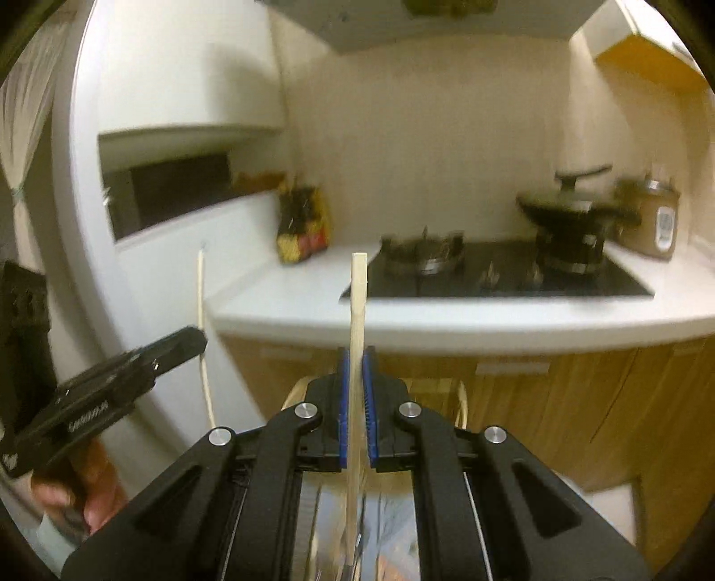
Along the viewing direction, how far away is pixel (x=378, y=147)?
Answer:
About 87.7 cm from the camera.
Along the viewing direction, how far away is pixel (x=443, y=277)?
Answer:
About 59.1 cm from the camera.
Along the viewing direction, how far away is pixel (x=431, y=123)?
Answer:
About 78.1 cm from the camera.
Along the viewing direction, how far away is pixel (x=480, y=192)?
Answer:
About 82.8 cm from the camera.
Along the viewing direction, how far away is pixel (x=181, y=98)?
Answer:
About 47.9 cm from the camera.
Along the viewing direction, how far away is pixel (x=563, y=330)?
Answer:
About 35.2 cm from the camera.
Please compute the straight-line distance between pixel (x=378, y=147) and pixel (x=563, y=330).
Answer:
Looks like 81.9 cm.
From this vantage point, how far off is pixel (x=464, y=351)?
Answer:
About 43.7 cm.
